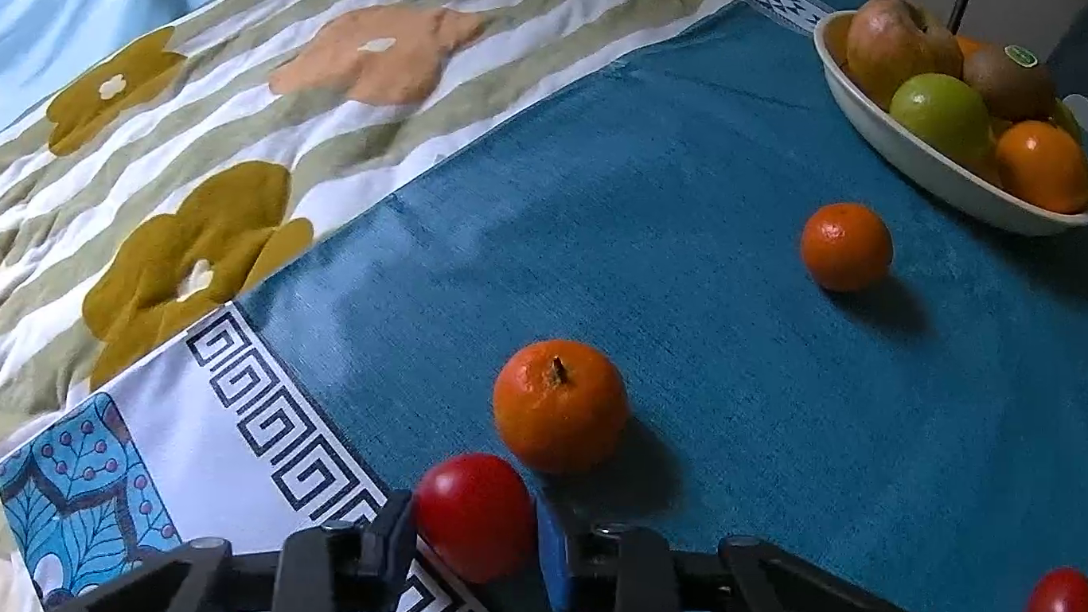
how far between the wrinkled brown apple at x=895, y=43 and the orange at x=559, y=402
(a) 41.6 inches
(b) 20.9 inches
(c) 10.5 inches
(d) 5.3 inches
(c) 10.5 inches

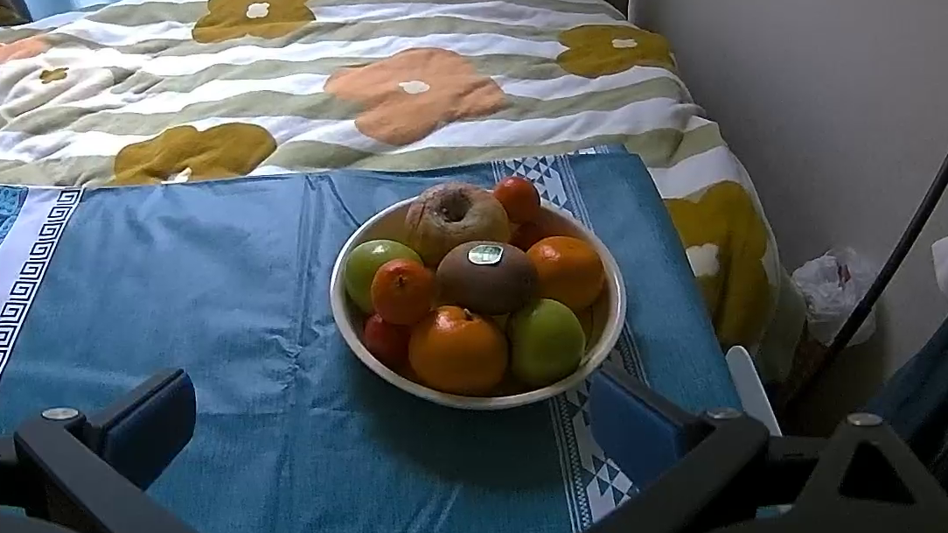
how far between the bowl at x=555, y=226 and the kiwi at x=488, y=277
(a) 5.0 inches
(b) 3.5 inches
(a) 5.0 inches

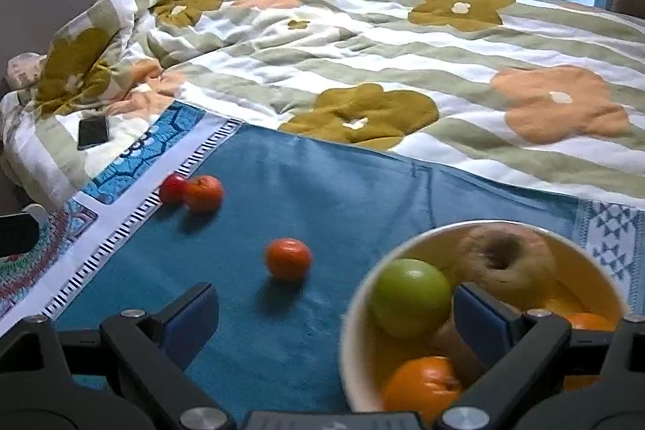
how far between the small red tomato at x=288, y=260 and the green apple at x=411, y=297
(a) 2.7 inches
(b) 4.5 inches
(b) 4.5 inches

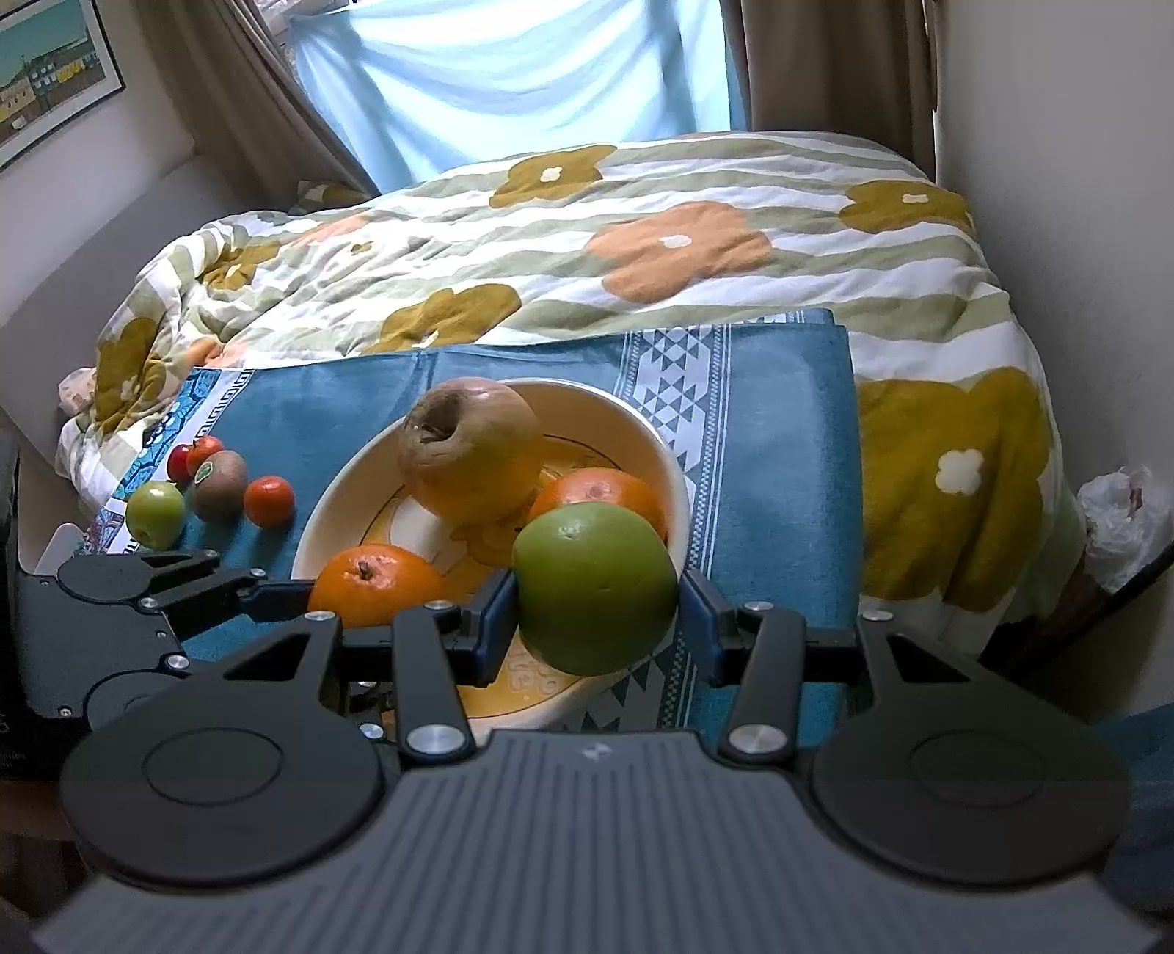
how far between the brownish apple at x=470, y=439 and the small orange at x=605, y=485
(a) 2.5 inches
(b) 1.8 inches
(a) 2.5 inches

